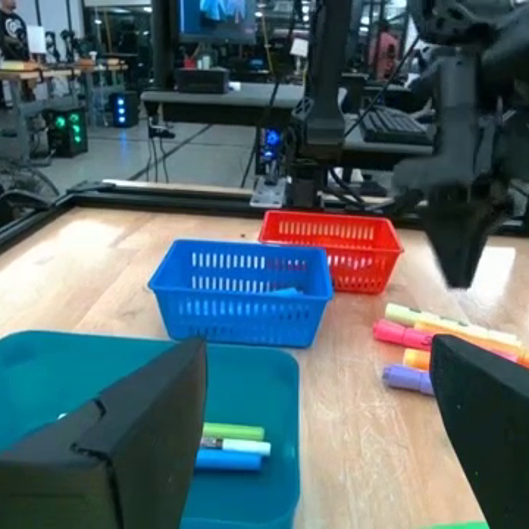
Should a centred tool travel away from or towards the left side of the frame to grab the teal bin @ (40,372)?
towards
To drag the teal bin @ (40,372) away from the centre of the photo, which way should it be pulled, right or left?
left
